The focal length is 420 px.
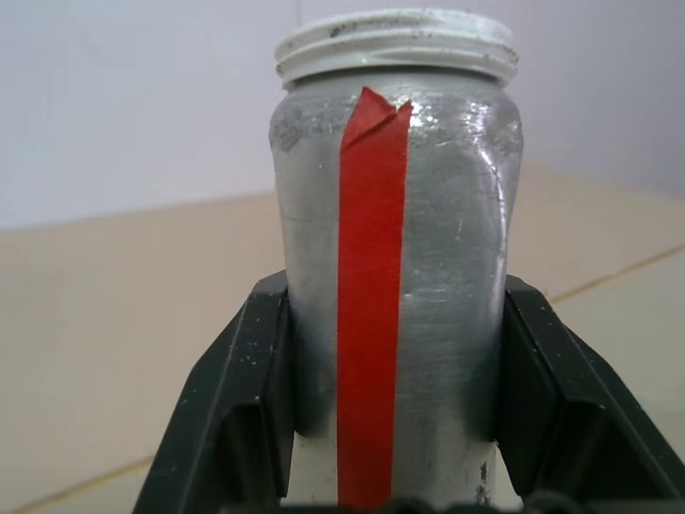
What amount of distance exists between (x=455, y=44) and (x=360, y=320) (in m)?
0.04

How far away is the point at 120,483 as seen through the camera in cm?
17.9

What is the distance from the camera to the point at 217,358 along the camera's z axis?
6.4cm

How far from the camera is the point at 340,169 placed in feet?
0.20

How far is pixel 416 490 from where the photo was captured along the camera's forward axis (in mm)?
69

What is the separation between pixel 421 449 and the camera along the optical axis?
0.07 m

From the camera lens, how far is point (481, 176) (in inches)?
2.41

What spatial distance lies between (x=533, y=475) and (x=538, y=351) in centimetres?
1.9

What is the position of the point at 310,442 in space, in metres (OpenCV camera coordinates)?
(-0.006, 0.033, 0.074)

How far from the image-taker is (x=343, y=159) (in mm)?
60

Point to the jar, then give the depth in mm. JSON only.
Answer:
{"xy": [450, 215], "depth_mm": 61}

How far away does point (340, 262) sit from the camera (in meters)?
0.06

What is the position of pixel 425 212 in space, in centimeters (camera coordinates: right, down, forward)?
(1.2, -0.6, 6.0)

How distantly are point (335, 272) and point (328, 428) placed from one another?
2.8 centimetres

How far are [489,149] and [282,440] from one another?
5.3 centimetres
